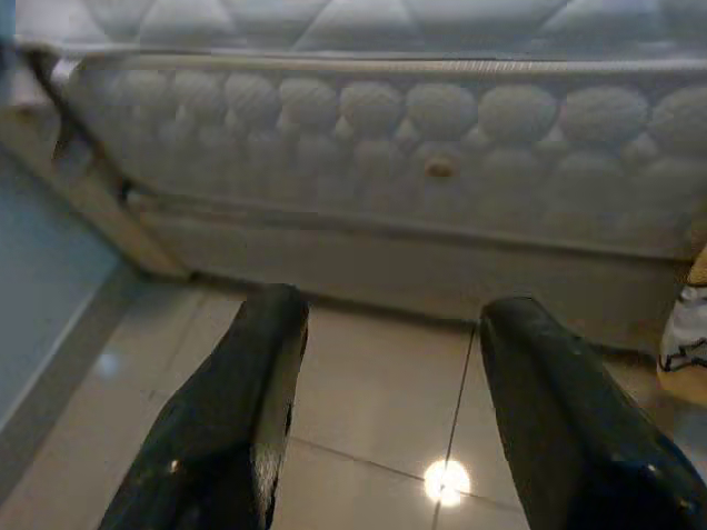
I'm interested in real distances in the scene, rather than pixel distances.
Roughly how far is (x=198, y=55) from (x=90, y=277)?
2.008 ft

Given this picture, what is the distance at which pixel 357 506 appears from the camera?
2.230 feet

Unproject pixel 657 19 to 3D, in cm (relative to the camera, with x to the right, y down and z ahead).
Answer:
(20.3, -16.4, 30.0)

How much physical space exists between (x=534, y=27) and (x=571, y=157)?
4.47 inches

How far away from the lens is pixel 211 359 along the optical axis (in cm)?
7.2

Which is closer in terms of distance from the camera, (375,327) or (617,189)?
(617,189)

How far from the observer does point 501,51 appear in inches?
13.58

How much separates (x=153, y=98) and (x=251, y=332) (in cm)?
54.4

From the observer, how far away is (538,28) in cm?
32.7

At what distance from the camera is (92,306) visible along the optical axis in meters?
0.90

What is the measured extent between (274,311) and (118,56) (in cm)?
54.2

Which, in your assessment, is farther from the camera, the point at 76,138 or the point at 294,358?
the point at 76,138

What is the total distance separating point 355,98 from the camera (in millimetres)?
421

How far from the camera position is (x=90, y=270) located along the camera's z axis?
2.939 ft

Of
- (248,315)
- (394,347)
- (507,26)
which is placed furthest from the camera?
(394,347)

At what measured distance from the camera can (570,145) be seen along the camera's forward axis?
0.38 m

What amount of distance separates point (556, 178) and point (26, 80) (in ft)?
2.04

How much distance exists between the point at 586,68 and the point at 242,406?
14.48 inches

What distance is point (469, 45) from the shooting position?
1.151 feet

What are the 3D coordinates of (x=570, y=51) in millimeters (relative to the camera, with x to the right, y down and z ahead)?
(159, -156, 328)

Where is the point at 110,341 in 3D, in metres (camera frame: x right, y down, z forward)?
(-0.497, 0.158, 0.928)

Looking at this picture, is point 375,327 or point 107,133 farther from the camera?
point 375,327

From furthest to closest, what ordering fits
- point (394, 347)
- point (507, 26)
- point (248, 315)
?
point (394, 347) > point (507, 26) > point (248, 315)
